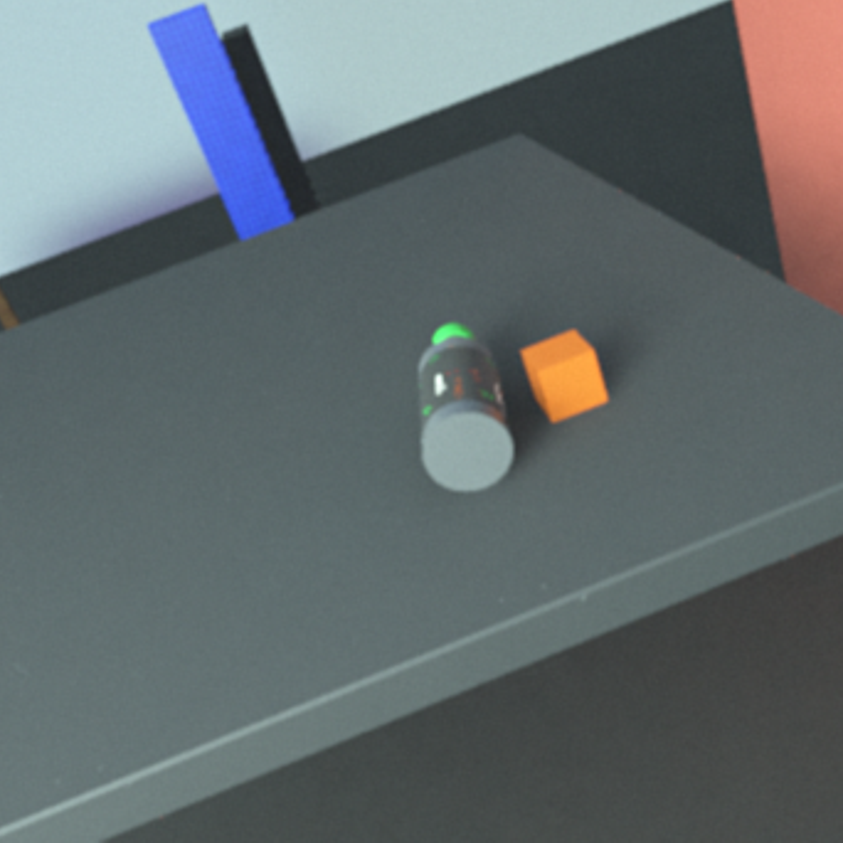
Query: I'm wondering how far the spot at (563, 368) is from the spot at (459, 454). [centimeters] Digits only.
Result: 9.0
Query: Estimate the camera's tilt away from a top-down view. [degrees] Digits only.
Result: 63
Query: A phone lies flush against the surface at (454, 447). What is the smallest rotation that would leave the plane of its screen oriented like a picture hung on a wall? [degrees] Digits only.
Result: 0
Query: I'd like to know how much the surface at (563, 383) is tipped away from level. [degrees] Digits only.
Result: 90
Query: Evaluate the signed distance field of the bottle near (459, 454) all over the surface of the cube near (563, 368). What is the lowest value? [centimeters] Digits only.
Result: 2.0
